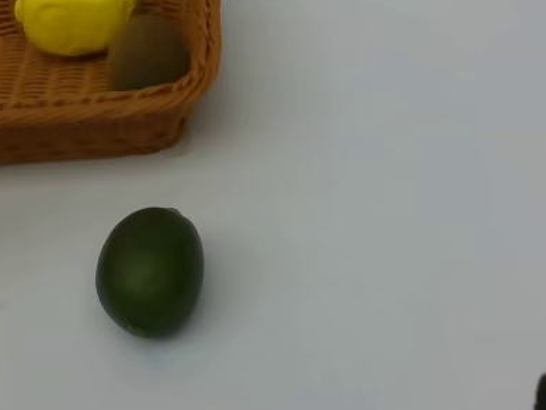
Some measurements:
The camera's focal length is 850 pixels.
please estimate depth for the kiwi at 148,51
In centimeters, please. 53 cm
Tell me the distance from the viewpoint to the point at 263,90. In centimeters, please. 58 cm
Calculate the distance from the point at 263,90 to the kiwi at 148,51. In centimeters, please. 9 cm
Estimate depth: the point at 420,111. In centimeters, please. 56 cm
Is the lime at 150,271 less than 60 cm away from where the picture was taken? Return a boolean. true
